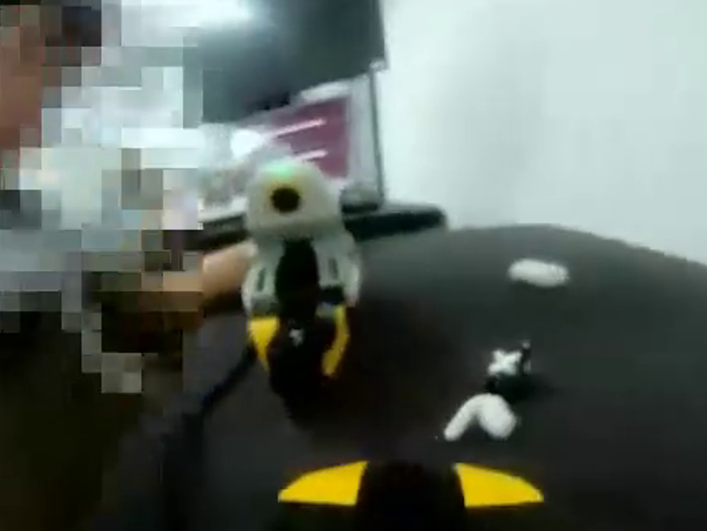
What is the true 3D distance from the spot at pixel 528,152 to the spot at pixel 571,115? Best guess: 19.1cm.
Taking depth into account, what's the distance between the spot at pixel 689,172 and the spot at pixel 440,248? Around 44.8cm.
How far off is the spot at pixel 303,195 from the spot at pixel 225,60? Looks like 91.6cm.
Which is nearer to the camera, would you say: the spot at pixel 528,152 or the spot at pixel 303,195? The closer one is the spot at pixel 303,195.
